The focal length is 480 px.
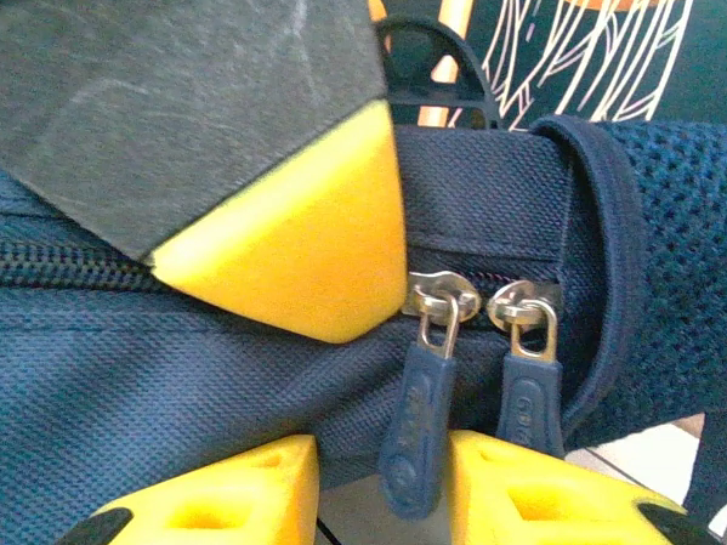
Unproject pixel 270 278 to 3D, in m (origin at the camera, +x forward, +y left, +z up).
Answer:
(0.063, 0.012, -0.001)

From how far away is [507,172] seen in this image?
8.5 centimetres

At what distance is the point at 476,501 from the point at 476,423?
2.7cm

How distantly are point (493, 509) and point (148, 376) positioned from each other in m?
0.054

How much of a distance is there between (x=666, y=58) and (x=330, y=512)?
1.423 ft

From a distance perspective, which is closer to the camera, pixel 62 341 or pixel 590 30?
pixel 62 341

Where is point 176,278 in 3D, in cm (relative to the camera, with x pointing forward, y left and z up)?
(5.8, 2.3, -0.1)

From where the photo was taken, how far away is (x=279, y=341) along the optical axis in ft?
0.263

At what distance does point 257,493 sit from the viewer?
0.069m

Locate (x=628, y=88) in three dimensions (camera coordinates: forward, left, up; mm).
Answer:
(420, -234, 163)

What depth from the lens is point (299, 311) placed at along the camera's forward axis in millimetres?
70

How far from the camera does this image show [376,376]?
85 mm

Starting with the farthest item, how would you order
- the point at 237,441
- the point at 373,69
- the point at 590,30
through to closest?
the point at 590,30, the point at 237,441, the point at 373,69

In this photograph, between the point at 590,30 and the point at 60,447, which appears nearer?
the point at 60,447

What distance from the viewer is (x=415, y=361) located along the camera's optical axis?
81 mm

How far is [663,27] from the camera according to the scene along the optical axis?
0.394 m

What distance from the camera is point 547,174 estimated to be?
0.282 feet

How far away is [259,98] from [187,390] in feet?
0.152

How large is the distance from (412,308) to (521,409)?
0.026 meters

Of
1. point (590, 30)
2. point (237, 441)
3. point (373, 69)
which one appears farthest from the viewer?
point (590, 30)

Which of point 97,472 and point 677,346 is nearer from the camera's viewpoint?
point 97,472

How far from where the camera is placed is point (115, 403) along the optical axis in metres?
0.073

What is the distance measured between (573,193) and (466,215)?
21mm
